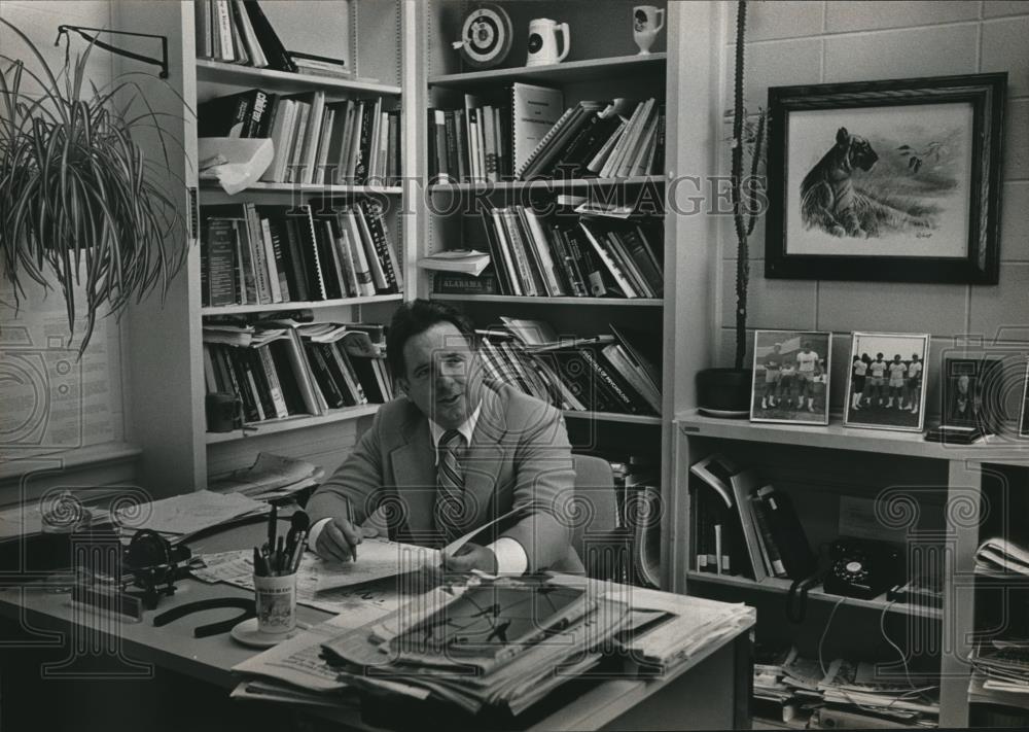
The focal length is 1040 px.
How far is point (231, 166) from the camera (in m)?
2.969
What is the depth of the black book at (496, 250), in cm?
352.3
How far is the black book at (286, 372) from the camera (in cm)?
326.0
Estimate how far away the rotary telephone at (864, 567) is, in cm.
295.7
